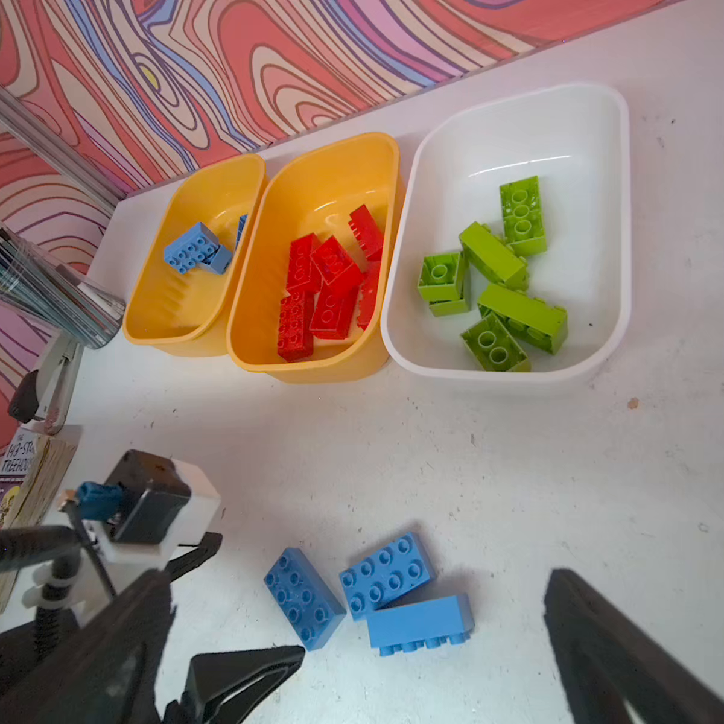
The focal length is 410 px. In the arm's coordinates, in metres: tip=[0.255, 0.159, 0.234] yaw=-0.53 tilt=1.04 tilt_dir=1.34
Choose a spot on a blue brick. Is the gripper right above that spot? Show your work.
Blue brick: at (309, 604)
Where the gripper would land: (499, 593)
Error right in the image ≈ -0.136 m
Error up in the image ≈ -0.005 m
Image right, in the arm's axes = (cos(yaw), sin(yaw)) = (cos(-0.53), sin(-0.53)) = (0.863, -0.506)
Image up, in the arm's axes = (-sin(yaw), cos(yaw)) = (0.506, 0.863)
Move = error right · image right + error up · image up = -0.136 · (0.863, -0.506) + (-0.005) · (0.506, 0.863) = (-0.120, 0.065) m
Target = tip + move = (0.255, 0.159) + (-0.120, 0.065) = (0.135, 0.224) m
Length of the move = √((-0.120)² + 0.065²) = 0.136 m
Lined up (within 0.02 m)? 0.136 ≥ 0.02, so no
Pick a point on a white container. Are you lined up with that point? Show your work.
White container: at (554, 134)
Where the gripper would land: (499, 593)
Error right in the image ≈ 0.111 m
Error up in the image ≈ 0.334 m
Image right, in the arm's axes = (cos(yaw), sin(yaw)) = (cos(-0.53), sin(-0.53)) = (0.863, -0.506)
Image up, in the arm's axes = (-sin(yaw), cos(yaw)) = (0.506, 0.863)
Move = error right · image right + error up · image up = 0.111 · (0.863, -0.506) + 0.334 · (0.506, 0.863) = (0.265, 0.232) m
Target = tip + move = (0.255, 0.159) + (0.265, 0.232) = (0.520, 0.391) m
Length of the move = √(0.265² + 0.232²) = 0.352 m
Lined up (within 0.02 m)? 0.352 ≥ 0.02, so no
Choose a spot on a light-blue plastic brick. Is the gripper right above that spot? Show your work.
Light-blue plastic brick: at (409, 627)
Where the gripper would land: (499, 593)
Error right in the image ≈ -0.054 m
Error up in the image ≈ -0.017 m
Image right, in the arm's axes = (cos(yaw), sin(yaw)) = (cos(-0.53), sin(-0.53)) = (0.863, -0.506)
Image up, in the arm's axes = (-sin(yaw), cos(yaw)) = (0.506, 0.863)
Move = error right · image right + error up · image up = -0.054 · (0.863, -0.506) + (-0.017) · (0.506, 0.863) = (-0.055, 0.013) m
Target = tip + move = (0.255, 0.159) + (-0.055, 0.013) = (0.200, 0.172) m
Length of the move = √((-0.055)² + 0.013²) = 0.057 m
Lined up (within 0.02 m)? 0.057 ≥ 0.02, so no
